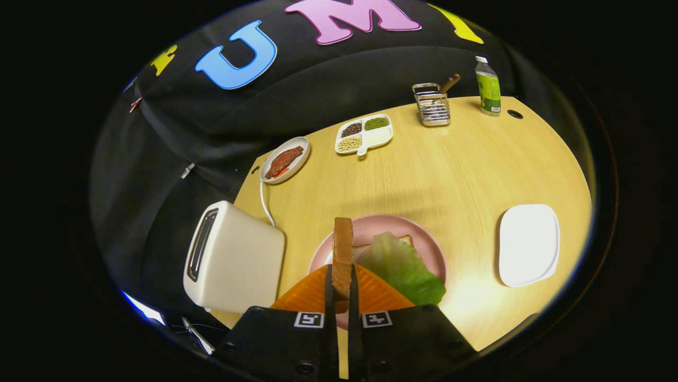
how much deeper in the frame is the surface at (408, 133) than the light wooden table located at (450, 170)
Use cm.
Approx. 11.0cm
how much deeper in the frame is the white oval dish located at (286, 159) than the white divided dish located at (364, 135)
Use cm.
Approx. 10.3cm
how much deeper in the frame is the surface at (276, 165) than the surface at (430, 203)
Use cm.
Approx. 26.7cm
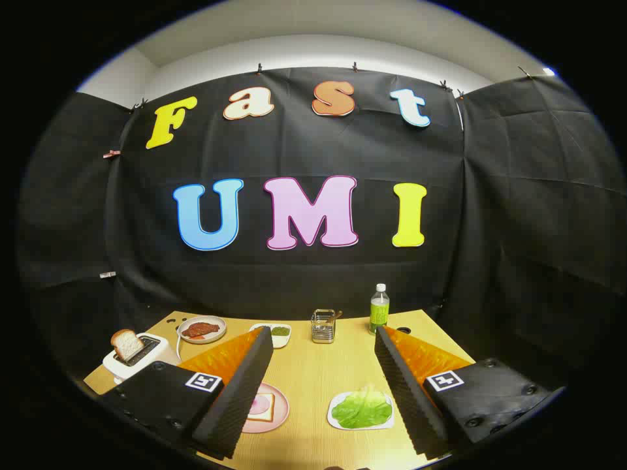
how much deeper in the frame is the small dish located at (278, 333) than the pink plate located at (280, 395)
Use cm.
Approx. 33.1cm
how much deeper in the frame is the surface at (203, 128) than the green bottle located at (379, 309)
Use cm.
Approx. 17.5cm
